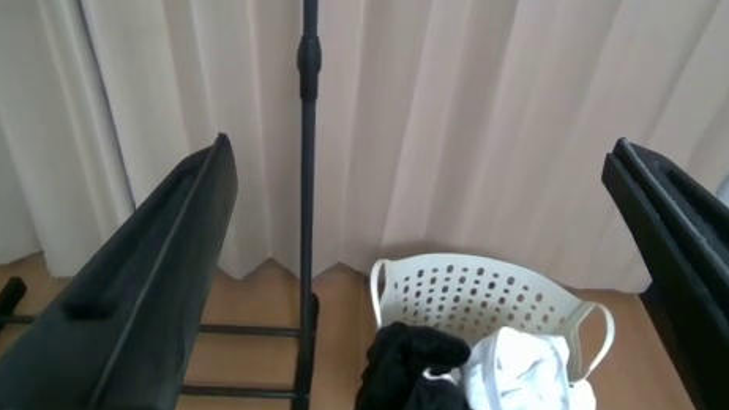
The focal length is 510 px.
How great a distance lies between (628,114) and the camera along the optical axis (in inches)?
42.30

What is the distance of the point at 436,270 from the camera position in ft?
3.81

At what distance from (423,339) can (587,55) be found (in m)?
0.63

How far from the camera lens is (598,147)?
1137 millimetres

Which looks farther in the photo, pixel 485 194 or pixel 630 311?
pixel 630 311

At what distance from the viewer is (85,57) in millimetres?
965

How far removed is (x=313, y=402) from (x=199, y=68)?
0.77m

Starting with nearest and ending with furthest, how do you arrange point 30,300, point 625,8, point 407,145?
point 625,8 → point 407,145 → point 30,300

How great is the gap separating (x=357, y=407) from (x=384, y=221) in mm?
517

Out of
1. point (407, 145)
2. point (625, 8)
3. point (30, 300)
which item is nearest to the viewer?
point (625, 8)

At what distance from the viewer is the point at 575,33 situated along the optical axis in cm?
95.0

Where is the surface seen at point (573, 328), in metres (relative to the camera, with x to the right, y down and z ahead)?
(0.426, 0.251, 1.036)

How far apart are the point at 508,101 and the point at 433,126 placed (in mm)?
169

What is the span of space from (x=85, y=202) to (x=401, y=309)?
2.628ft

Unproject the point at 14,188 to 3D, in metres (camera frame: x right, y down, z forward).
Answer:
(-0.822, -0.040, 1.242)

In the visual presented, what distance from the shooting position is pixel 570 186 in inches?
47.94

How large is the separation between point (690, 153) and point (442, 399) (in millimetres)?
812

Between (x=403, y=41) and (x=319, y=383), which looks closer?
(x=403, y=41)

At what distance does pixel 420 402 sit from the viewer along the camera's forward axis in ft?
2.80

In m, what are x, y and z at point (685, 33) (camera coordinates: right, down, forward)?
(0.619, -0.329, 0.945)

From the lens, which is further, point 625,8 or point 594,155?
point 594,155

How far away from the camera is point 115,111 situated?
1.04 meters

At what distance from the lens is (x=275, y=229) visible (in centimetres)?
137.5
